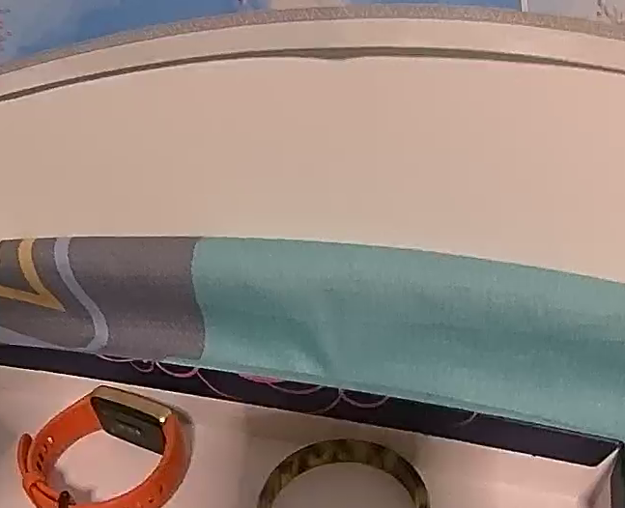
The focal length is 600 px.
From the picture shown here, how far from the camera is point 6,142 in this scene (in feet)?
1.06

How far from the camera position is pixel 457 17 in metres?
0.23

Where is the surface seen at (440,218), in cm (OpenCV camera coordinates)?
(6.0, -1.9, 27.5)

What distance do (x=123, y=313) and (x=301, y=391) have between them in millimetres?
151

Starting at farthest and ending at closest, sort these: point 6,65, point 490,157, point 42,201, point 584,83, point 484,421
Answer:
1. point 42,201
2. point 6,65
3. point 490,157
4. point 584,83
5. point 484,421

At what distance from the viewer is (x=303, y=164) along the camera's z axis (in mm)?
284

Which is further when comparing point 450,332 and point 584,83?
point 450,332

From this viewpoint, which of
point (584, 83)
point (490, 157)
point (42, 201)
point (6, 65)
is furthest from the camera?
point (42, 201)

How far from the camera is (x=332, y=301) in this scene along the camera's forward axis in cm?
28.6

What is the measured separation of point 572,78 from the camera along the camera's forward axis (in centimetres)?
23.0

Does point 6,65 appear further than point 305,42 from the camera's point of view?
Yes

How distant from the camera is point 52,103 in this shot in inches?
12.00

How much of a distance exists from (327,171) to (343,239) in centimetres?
3.5

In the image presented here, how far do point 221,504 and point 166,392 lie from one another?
58 mm

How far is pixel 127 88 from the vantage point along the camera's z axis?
29.1 cm

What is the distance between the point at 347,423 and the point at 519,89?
15.9 centimetres

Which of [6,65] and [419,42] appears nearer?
[419,42]

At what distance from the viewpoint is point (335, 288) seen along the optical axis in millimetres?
285

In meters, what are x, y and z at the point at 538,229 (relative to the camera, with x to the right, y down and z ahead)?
(0.104, -0.017, 0.262)

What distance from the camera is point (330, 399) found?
0.22m

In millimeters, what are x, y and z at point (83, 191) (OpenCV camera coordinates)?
(-128, -40, 325)

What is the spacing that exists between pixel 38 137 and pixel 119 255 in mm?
88

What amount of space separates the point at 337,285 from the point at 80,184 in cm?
15.8
